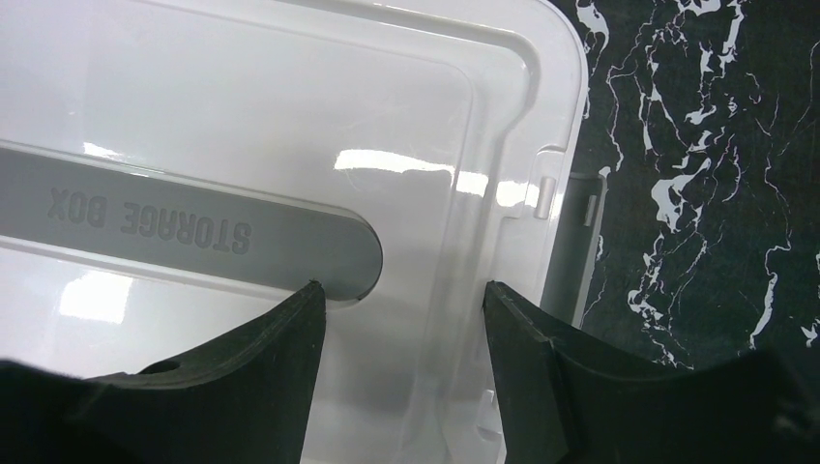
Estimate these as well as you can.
### Find: distance between gripper tips and the lid.
Something like 6.7 cm.

